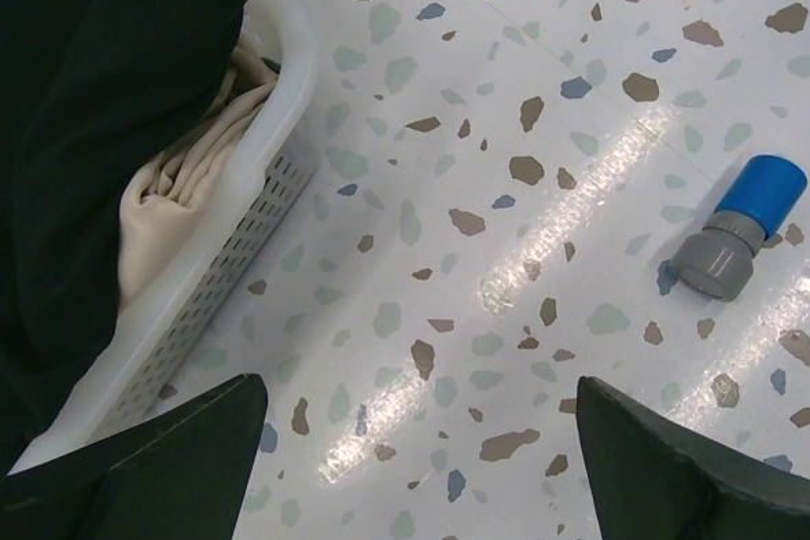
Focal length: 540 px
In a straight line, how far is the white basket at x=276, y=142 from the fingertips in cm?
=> 10.3 cm.
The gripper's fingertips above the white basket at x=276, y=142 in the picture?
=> No.
